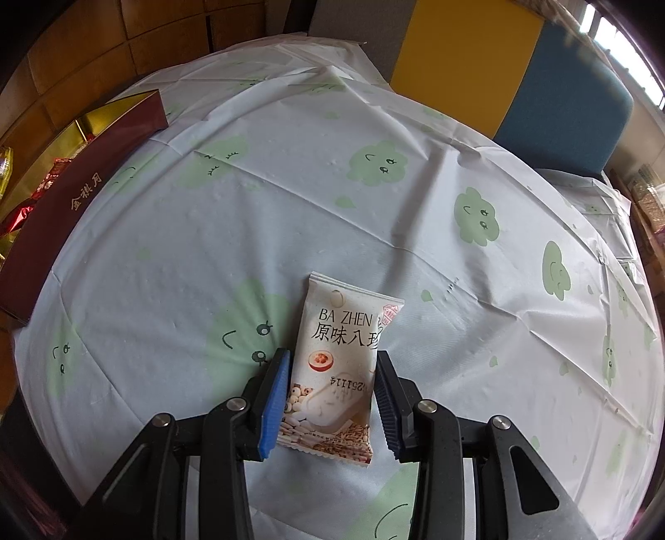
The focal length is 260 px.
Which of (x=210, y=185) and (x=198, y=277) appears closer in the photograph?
(x=198, y=277)

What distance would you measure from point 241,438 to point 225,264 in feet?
0.324

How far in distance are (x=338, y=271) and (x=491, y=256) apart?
11.4cm

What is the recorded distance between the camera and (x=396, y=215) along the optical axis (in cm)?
16.3

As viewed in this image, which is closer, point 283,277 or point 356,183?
point 283,277

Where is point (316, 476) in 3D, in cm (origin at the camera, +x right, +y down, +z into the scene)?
(-0.7, 8.7, 9.6)

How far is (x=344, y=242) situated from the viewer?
15.0cm

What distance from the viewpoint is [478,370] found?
0.125 m

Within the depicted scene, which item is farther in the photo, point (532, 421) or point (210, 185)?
point (210, 185)

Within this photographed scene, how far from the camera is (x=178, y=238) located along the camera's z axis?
0.141m

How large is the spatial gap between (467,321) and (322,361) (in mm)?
90

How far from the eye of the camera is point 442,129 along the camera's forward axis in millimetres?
222

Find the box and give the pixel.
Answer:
(75, 200)

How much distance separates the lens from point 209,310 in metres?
0.125

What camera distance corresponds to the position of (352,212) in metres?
0.161

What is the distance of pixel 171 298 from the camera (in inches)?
4.91

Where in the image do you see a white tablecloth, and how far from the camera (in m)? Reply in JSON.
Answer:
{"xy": [291, 187], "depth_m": 0.165}

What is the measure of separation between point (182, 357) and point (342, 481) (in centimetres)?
10.1

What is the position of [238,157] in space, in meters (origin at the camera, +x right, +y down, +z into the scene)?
(-0.073, -0.105, 0.174)
